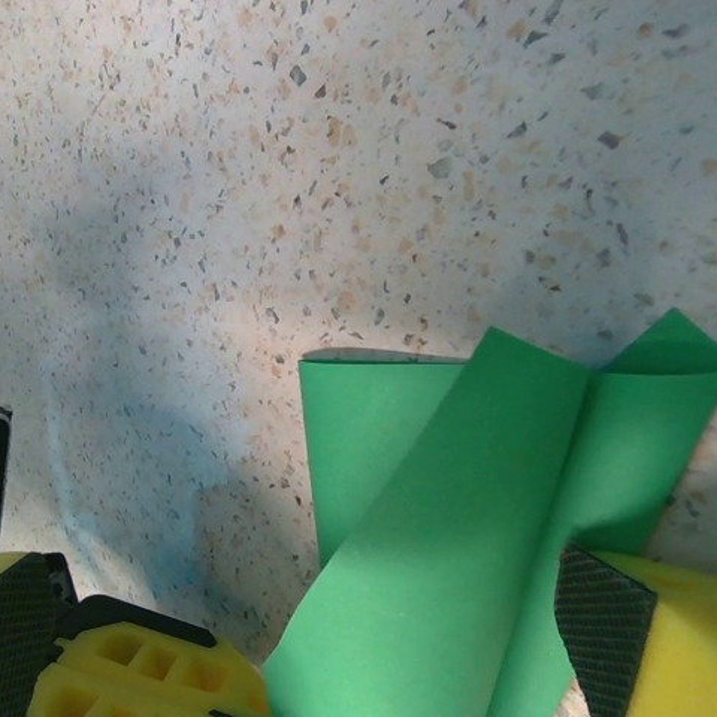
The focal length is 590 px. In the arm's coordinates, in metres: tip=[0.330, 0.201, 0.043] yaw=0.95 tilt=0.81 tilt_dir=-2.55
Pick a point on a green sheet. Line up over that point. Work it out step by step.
Green sheet: pixel (459, 474)
Spot straight below the gripper: (374, 540)
Gap right in the picture ≈ 0.013 m
Gap up in the picture ≈ 0.015 m
Picture right, in the arm's axes = (cos(yaw), sin(yaw)) = (cos(0.95), sin(0.95)) = (0.582, 0.813)
Picture up, in the arm's axes = (-sin(yaw), cos(yaw)) = (-0.813, 0.582)
Move = gap right × picture right + gap up × picture up = 0.013 × (0.582, 0.813) + 0.015 × (-0.813, 0.582) = (-0.005, 0.019) m
Goal = tip + move = (0.330, 0.201) + (-0.005, 0.019) = (0.325, 0.220) m
Length of the move = √((-0.005)² + 0.019²) = 0.01965 m
Lined up already (within 0.02 m)? 0.01965 < 0.02, so yes
